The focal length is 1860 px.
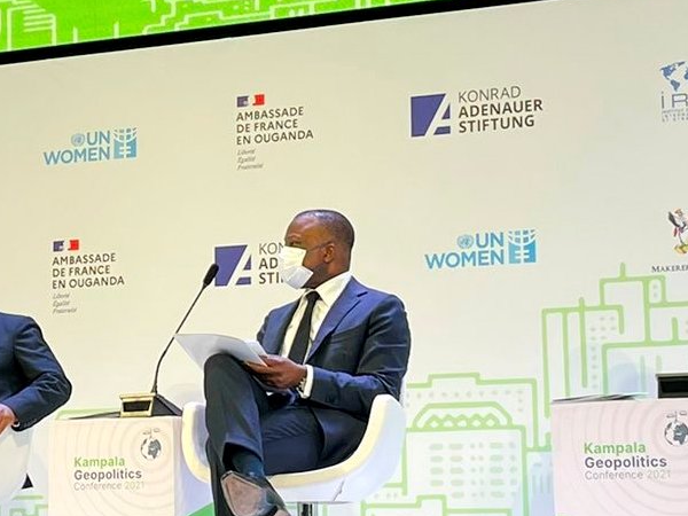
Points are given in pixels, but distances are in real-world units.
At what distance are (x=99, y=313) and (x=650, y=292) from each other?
1.50 metres

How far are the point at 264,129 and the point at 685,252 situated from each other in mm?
1161

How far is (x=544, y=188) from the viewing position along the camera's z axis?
4772 millimetres

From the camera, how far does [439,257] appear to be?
486 cm

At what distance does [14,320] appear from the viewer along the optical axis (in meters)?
4.90

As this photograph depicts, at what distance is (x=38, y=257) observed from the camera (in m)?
5.21

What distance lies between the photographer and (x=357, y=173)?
16.2 ft

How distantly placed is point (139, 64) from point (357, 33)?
0.64 metres

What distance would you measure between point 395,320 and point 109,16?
148cm

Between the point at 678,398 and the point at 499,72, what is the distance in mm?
1051

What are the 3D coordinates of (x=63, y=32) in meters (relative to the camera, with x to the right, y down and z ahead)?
(-0.82, -0.66, 5.43)

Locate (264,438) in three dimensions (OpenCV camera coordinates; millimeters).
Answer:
(-187, 420, 4383)

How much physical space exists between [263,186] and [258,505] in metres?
1.09

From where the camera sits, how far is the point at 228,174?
5051mm

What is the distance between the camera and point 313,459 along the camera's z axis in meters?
4.40

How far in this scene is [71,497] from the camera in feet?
15.1

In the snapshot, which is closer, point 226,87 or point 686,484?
point 686,484

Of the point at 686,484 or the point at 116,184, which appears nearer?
the point at 686,484

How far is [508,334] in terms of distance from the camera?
4.78 metres

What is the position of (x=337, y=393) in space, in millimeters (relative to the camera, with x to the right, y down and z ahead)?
(-16, 315, 4387)
